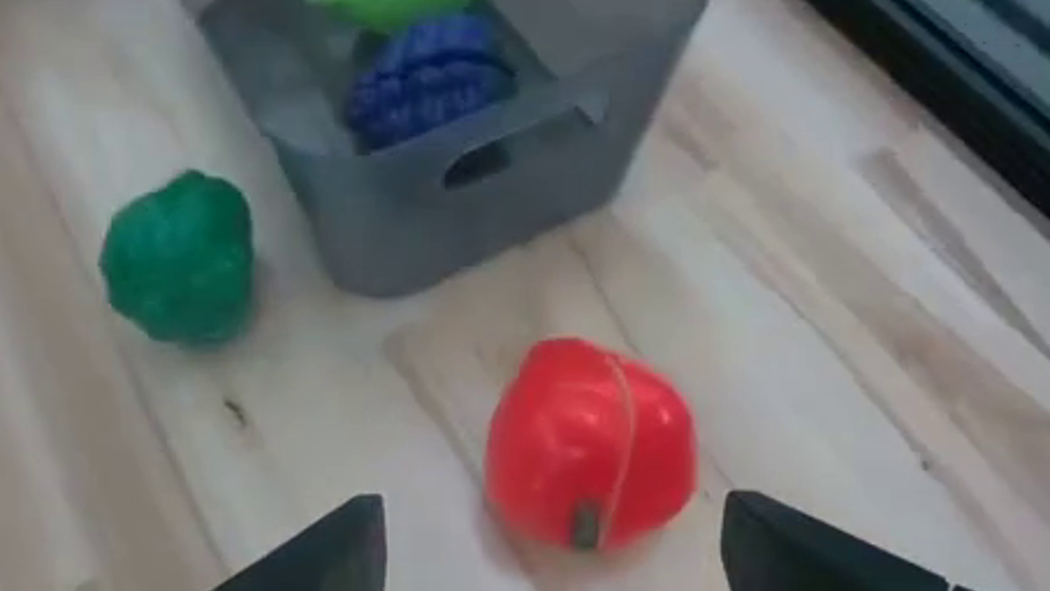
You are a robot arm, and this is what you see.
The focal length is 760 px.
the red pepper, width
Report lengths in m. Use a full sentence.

From the image, the width of the red pepper is estimated at 0.057 meters.

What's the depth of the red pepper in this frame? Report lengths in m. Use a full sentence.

Looking through the camera, the red pepper is about 0.193 meters away.

